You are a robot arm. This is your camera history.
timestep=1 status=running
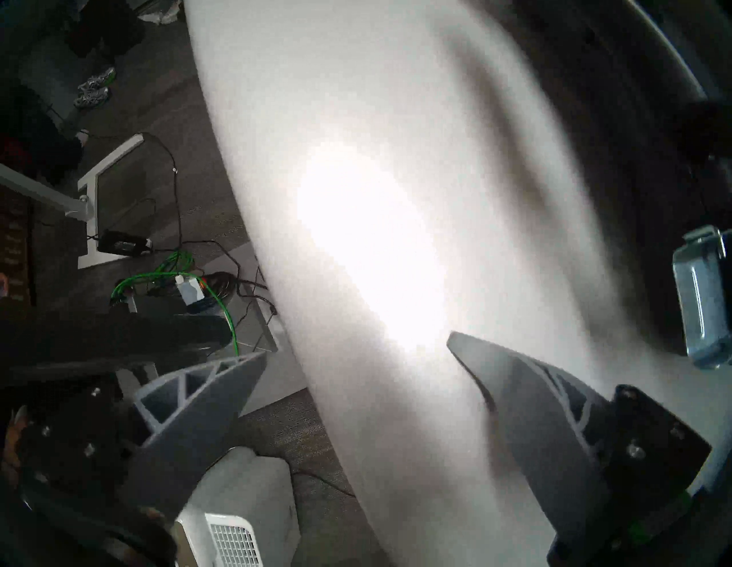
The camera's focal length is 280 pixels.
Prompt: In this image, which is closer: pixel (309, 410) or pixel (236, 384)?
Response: Pixel (236, 384) is closest.

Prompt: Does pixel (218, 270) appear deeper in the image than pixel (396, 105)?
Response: Yes.

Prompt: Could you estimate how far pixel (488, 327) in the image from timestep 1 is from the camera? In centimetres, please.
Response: 10.7 cm or so.

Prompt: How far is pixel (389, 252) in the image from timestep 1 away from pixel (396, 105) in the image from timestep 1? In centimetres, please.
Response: Straight line: 7.0 cm.

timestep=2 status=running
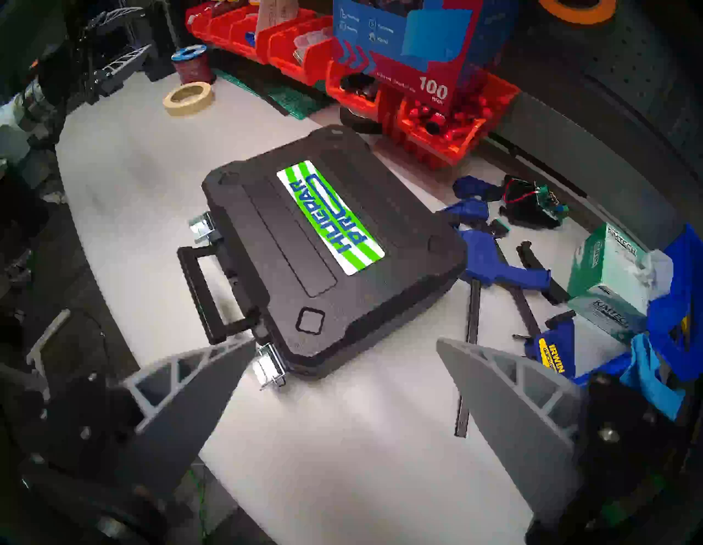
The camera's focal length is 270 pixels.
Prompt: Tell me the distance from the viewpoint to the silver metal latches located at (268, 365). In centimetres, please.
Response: 25.5 cm.

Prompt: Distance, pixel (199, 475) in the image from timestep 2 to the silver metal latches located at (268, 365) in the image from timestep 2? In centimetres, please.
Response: Estimated: 98.6 cm.

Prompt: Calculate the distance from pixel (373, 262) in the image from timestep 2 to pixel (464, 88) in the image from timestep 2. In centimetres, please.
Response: About 24.4 cm apart.

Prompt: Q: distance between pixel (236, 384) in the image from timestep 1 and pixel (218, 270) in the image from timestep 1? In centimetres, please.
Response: About 100.8 cm.

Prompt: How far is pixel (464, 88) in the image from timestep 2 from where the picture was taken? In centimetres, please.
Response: About 29.1 cm from the camera.

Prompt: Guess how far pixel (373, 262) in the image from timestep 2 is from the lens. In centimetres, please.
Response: Maybe 25.0 cm.

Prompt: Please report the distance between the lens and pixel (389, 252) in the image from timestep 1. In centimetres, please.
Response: Estimated at 11.3 cm.

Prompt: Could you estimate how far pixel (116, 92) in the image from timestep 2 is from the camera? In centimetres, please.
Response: Depth: 62.4 cm.

